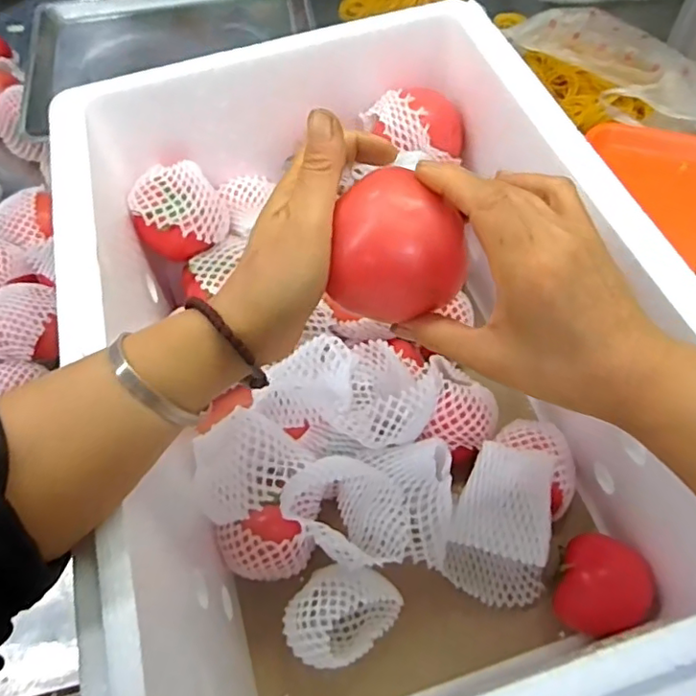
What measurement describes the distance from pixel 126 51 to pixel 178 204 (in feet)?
1.305

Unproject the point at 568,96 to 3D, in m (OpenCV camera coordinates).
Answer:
(0.272, -0.309, 0.721)

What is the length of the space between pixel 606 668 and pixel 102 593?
0.215m

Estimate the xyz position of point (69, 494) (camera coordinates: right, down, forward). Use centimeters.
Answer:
(-12.0, 6.3, 25.3)

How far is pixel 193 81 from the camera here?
0.476 meters

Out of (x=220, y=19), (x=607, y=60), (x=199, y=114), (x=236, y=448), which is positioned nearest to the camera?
(x=236, y=448)

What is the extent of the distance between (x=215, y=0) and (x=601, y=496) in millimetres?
731

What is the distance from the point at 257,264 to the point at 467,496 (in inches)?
10.40

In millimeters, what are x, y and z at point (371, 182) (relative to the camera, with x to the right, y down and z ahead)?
(11, -80, 283)

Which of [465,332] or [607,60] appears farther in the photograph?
[607,60]

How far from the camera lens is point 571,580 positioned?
0.427m

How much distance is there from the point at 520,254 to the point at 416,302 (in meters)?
0.063

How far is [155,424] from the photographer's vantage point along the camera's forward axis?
269mm

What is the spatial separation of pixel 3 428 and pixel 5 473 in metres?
0.019

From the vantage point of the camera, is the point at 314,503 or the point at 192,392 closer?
the point at 192,392

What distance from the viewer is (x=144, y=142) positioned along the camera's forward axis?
48.9 centimetres

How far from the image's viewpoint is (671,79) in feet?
2.106

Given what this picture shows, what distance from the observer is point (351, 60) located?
0.497m

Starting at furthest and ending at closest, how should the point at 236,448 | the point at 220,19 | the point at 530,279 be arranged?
the point at 220,19, the point at 236,448, the point at 530,279

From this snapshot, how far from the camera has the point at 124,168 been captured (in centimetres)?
48.6

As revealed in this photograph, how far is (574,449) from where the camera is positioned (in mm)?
494

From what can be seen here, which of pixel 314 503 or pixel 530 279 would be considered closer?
pixel 530 279

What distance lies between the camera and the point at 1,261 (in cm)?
63.4
